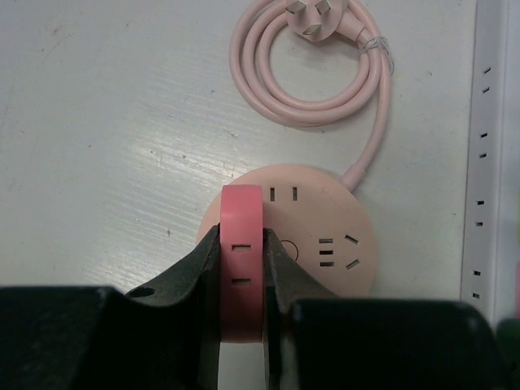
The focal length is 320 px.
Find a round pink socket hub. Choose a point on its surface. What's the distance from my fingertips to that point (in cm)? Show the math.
Where the fingertips would meet: at (246, 234), depth ~ 14.9 cm
Round pink socket hub: at (322, 227), depth ~ 17.5 cm
Forward = object depth - fingertip depth = 17.5 - 14.9 = 2.6 cm
Right of the fingertips ~ 4.1 cm
Down from the fingertips ~ -0.1 cm
Distance = sqrt(forward**2 + right**2 + down**2) = sqrt(2.6**2 + 4.1**2 + (-0.1)**2) = 4.9 cm
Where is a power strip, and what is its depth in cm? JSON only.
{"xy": [491, 239], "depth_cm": 17.7}
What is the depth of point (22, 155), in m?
0.211
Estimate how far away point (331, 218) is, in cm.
17.5
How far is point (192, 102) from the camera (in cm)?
21.3
